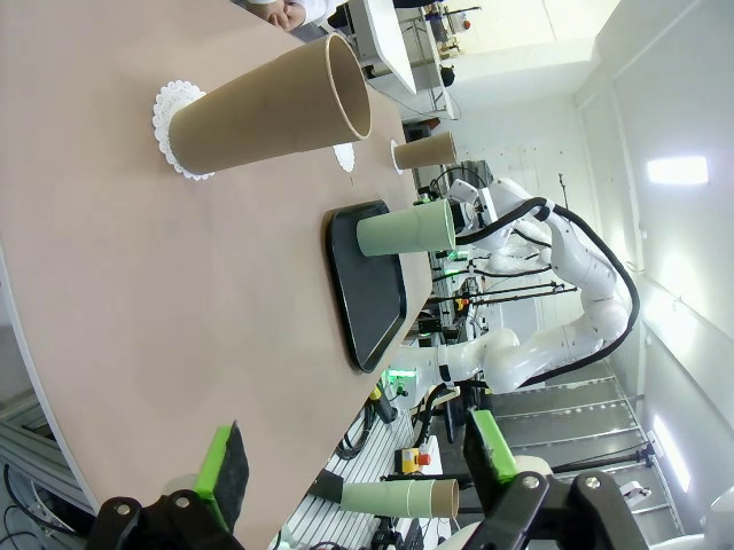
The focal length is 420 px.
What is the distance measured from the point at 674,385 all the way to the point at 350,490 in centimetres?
362.1

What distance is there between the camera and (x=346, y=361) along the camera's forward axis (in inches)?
23.88

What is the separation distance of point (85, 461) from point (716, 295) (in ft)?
11.08

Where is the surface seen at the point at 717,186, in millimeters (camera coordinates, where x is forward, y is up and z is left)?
(2035, 635, -2392)

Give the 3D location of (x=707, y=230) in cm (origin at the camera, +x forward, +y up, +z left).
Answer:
(228.0, 35.6, -249.2)

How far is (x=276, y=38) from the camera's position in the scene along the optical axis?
0.51m

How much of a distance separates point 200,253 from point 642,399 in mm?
4884

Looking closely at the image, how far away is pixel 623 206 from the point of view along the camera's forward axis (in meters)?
3.71

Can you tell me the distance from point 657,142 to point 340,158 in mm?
3441

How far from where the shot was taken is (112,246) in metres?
0.26

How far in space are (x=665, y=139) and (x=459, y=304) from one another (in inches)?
88.95

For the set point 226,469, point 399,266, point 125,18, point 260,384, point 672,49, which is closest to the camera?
point 226,469

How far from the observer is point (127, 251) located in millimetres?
268

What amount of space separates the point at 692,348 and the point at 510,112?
2.85 metres

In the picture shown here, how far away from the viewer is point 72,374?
211 millimetres

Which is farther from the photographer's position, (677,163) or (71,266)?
(677,163)

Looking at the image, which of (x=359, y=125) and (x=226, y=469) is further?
(x=359, y=125)

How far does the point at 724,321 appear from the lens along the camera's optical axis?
212.6 centimetres

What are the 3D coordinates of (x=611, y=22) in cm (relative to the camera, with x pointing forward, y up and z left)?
(291.9, 246.3, -236.1)

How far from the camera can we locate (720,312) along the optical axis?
7.112 feet

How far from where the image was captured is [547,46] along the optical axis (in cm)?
328.6

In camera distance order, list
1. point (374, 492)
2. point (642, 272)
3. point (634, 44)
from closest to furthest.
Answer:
point (374, 492), point (634, 44), point (642, 272)

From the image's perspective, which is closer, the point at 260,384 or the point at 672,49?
the point at 260,384
